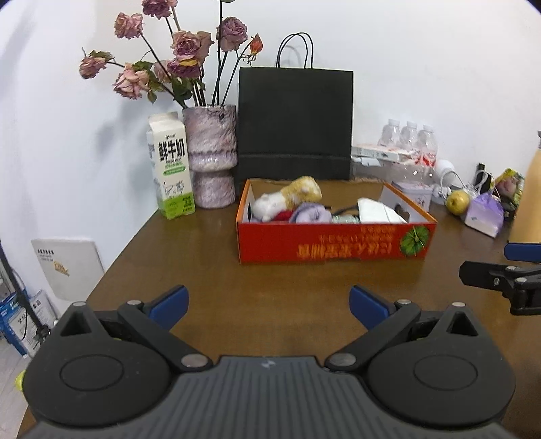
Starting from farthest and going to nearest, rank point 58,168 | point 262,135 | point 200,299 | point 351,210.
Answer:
point 58,168, point 351,210, point 262,135, point 200,299

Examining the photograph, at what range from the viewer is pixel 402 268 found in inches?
14.09

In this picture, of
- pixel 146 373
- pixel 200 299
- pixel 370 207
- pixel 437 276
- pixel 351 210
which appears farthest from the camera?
pixel 351 210

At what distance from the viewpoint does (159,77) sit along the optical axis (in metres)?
0.466

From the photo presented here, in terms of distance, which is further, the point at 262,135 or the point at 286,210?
the point at 262,135

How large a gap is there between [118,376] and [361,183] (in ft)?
1.908

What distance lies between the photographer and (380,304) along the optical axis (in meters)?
0.103

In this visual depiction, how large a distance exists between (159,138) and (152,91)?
4.09 inches

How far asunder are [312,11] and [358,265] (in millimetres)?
628

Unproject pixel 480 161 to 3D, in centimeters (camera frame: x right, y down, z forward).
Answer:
(75.4, -22.8, 64.0)

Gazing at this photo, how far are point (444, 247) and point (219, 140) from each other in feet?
1.690

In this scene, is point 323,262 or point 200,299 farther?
point 323,262

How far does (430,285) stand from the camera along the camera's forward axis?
0.315 m

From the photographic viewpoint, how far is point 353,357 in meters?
0.061

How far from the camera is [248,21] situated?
48.8 centimetres

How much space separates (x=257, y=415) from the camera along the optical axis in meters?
0.041

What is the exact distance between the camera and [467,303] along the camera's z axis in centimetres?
26.8

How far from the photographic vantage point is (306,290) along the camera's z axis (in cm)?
32.4

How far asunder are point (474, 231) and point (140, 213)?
93.7 centimetres

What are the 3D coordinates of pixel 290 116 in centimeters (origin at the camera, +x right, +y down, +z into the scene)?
(4.6, -23.4, 50.6)

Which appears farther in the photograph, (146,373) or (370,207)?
(370,207)

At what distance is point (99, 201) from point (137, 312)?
31.32 inches

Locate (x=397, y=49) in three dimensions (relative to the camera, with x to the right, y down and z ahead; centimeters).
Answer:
(35.9, -49.0, 50.8)
